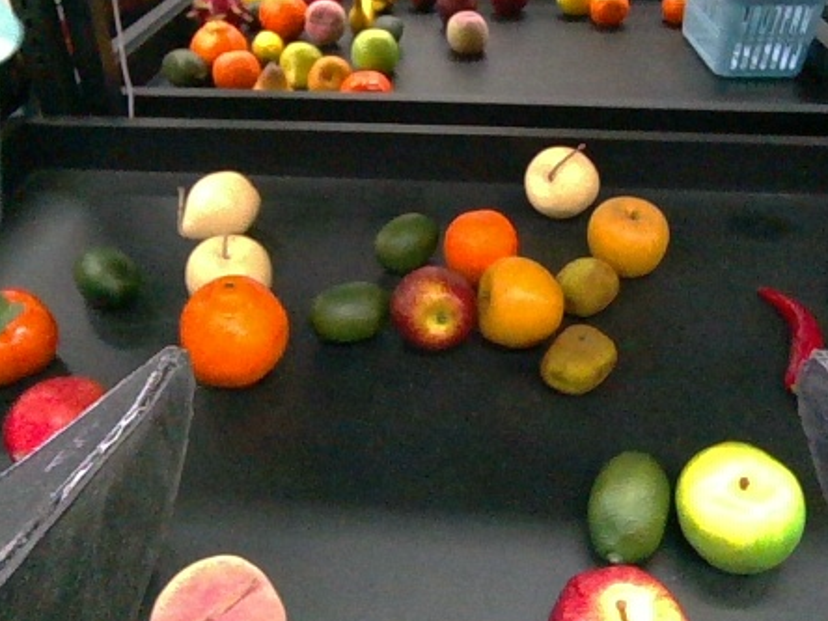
I need to center on the red apple at (x=618, y=614). Shift left or right?
=> Right
Along the direction of approach, how far does the red apple at (x=618, y=614) lie ahead of the tips, in millimetres? Roughly is fine.
=> Around 178 mm
From the gripper's perspective, how far above or below its aim is the red apple at (x=618, y=614), in millimetres? Roughly is fine.
=> 348 mm down
